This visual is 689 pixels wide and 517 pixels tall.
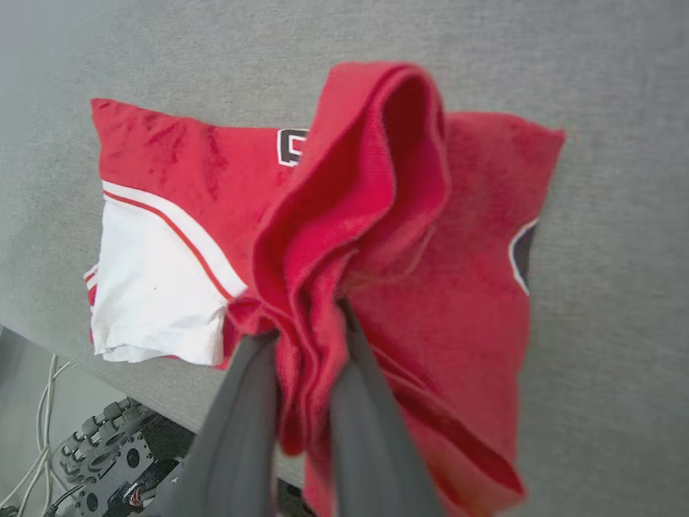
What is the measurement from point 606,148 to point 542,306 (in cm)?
7.7

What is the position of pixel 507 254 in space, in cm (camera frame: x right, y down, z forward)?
(7.4, -0.2, 17.2)

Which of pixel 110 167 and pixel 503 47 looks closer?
pixel 503 47

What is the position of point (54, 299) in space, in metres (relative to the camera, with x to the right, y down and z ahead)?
(-0.263, 0.037, 0.284)

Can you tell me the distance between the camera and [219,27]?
0.27 metres

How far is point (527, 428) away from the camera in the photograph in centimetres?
16.6

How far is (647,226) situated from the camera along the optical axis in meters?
0.16

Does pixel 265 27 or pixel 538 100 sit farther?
pixel 265 27

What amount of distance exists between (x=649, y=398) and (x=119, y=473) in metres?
0.60

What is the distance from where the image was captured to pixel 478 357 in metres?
0.16

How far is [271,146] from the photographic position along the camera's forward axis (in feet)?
0.70

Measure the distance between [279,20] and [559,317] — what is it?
26.1 centimetres

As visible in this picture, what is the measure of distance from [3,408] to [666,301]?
130.0cm

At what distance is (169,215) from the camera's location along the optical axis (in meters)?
0.22

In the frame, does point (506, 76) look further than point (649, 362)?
Yes

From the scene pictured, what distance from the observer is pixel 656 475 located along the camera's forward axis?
0.493 feet

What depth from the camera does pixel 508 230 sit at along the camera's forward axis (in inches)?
6.79

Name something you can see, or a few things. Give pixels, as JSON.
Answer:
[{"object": "garment", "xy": [357, 215]}]
